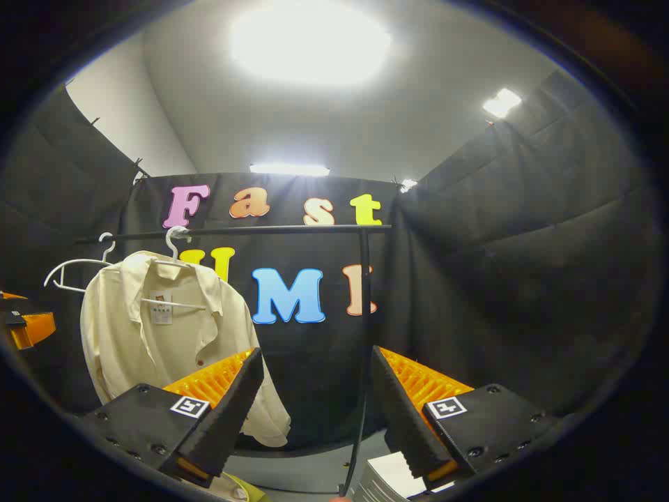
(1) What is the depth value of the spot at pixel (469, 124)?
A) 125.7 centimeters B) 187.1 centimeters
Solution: B
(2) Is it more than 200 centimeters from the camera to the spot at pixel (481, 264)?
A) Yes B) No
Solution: B
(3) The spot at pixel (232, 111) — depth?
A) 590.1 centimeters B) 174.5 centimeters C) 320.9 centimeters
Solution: B
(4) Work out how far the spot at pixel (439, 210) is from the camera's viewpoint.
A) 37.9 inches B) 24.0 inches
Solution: A
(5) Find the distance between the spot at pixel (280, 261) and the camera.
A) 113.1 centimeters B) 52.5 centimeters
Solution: A
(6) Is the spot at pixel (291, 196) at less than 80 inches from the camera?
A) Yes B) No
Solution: A
